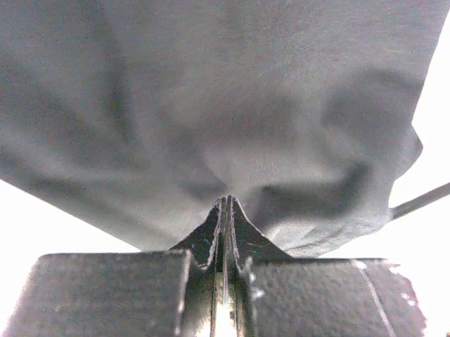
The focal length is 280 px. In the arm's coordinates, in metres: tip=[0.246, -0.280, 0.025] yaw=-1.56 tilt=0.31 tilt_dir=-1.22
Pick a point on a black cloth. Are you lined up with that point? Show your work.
Black cloth: at (148, 110)
Spot straight below the gripper: (221, 193)
Error right in the image ~ -0.028 m
Error up in the image ~ 0.059 m
Image right, in the arm's axes = (cos(yaw), sin(yaw)) = (cos(-1.56), sin(-1.56)) = (0.011, -1.000)
Image up, in the arm's axes = (-sin(yaw), cos(yaw)) = (1.000, 0.011)
Move = error right * image right + error up * image up = -0.028 * (0.011, -1.000) + 0.059 * (1.000, 0.011) = (0.059, 0.029) m
New position = tip + move = (0.246, -0.280) + (0.059, 0.029) = (0.305, -0.251) m
Distance to move = sqrt(0.059**2 + 0.029**2) = 0.066 m
Lined up (within 0.02 m)? 0.066 >= 0.02, so no
